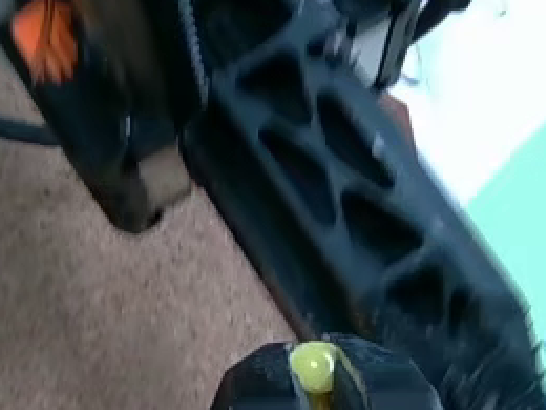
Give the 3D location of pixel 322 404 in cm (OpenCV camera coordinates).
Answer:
(0.5, 2.2, 8.9)

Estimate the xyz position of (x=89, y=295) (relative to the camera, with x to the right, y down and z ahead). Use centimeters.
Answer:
(-4.7, 2.3, 20.6)

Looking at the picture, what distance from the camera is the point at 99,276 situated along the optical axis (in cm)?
21.2

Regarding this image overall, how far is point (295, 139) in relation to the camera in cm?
11.4

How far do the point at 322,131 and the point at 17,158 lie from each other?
0.412 ft

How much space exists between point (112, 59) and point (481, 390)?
2.51 inches

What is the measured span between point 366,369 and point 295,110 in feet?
0.149

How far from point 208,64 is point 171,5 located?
21 mm

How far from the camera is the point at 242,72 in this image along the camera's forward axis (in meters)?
0.118

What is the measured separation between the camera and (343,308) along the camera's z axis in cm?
10.8

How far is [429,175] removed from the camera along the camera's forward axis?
114mm

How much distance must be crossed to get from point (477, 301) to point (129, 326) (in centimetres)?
12.2

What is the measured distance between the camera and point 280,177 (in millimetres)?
113

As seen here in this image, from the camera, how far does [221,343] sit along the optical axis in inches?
8.95

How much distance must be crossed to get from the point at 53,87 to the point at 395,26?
5.2 cm

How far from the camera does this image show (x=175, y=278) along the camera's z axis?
229mm

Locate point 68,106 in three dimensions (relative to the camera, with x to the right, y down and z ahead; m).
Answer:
(-0.028, -0.014, 0.115)

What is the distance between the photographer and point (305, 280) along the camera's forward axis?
0.371ft
